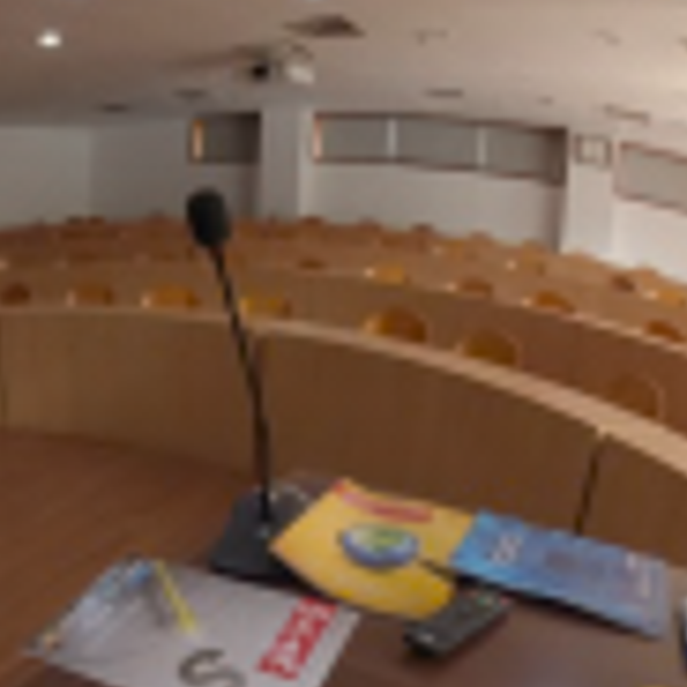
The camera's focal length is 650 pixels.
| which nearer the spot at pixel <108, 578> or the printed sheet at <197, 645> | printed sheet at <197, 645> |
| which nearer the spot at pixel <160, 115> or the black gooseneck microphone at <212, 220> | black gooseneck microphone at <212, 220> |
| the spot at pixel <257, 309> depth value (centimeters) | 411 |
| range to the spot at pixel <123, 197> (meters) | 8.58 |
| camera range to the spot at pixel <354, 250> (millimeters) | 5222 |
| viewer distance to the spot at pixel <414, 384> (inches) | 102 |
